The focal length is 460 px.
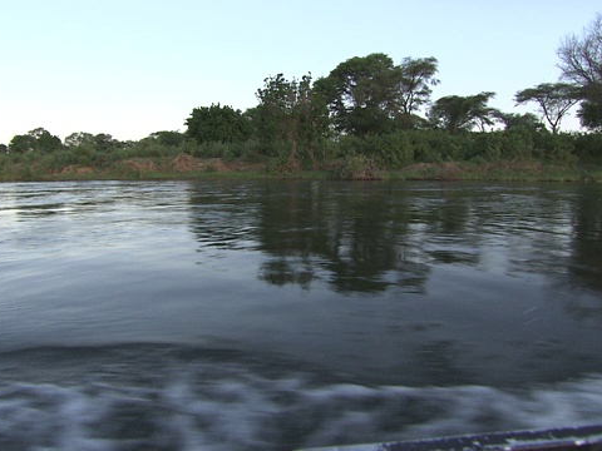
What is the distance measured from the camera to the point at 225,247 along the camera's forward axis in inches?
292

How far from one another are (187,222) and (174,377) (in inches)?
309

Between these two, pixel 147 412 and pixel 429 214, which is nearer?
pixel 147 412

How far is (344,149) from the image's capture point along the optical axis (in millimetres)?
36736

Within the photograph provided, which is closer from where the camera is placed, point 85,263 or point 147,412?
point 147,412

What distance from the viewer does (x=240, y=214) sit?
12022 millimetres

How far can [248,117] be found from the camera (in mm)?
59112

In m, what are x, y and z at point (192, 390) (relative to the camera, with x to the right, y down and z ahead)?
(-0.69, 1.04, 2.88)

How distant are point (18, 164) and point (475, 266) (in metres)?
47.6

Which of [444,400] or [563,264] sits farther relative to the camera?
[563,264]

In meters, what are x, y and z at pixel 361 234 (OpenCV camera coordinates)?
(1.11, 0.17, 8.48)

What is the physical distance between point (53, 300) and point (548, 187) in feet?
86.4

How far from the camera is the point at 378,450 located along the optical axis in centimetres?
131

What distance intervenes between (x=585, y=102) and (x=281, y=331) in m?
52.3

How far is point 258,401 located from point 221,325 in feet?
4.23

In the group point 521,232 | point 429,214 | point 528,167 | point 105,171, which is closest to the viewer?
point 521,232

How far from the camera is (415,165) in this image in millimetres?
35267

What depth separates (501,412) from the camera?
2643mm

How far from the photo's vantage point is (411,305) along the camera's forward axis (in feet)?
14.7

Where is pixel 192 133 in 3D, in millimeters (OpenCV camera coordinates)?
(-12566, -10660, 52552)

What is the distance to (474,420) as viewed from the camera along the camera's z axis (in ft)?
8.44

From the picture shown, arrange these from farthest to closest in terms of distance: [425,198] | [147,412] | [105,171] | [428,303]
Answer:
[105,171]
[425,198]
[428,303]
[147,412]

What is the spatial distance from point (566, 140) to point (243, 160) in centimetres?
2530
